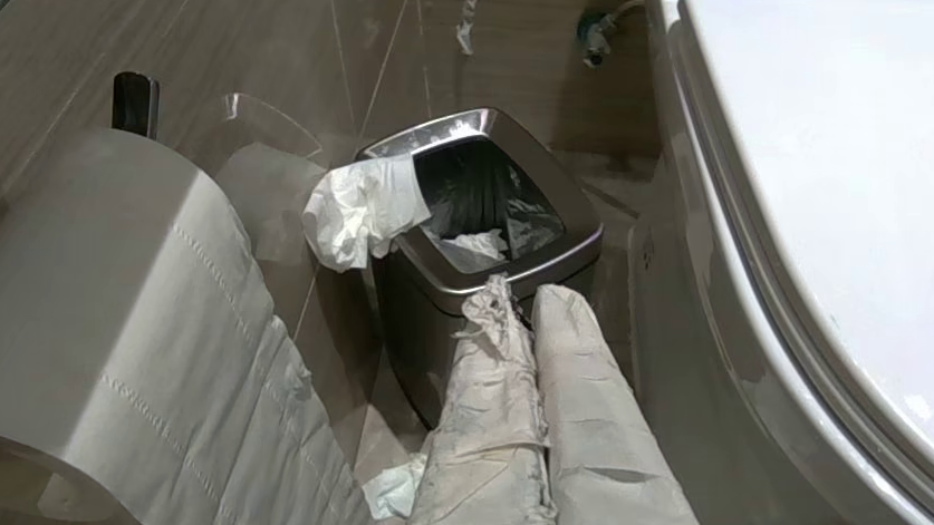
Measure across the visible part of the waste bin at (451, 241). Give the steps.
Physical span ≈ 22.1 cm
Endpoints: (378, 304), (552, 156)
Apparent span = sqrt((552 - 378)^2 + (304 - 156)^2) = 228 px
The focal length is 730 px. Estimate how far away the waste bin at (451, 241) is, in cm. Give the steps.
Depth = focal length * physical span / apparent span = 730 * 22.1 / 228 = 70.8 cm
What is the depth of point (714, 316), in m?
0.487
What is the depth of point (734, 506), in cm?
67.7
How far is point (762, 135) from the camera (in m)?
0.464
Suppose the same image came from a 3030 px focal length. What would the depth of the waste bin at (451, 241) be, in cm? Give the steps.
Depth = focal length * physical span / apparent span = 3030 * 22.1 / 228 = 293.7 cm
